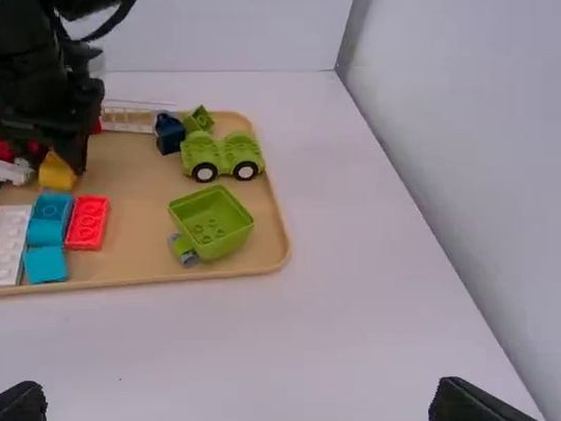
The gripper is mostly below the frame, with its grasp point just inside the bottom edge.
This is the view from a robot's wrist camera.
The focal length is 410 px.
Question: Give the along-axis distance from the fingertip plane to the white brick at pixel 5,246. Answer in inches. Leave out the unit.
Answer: 11

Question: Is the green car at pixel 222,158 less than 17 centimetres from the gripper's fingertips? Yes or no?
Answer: no

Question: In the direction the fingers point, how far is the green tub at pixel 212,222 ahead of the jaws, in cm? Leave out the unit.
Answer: 31

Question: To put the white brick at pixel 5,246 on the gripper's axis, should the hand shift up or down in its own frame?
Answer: down

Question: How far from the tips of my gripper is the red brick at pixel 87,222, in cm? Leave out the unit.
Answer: 36

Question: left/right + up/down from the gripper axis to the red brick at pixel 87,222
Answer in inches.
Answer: 6 left, 3 down

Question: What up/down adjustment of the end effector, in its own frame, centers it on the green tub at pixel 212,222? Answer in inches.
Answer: 3 down

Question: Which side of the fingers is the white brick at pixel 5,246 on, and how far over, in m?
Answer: 0.22 left

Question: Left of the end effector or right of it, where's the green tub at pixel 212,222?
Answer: left

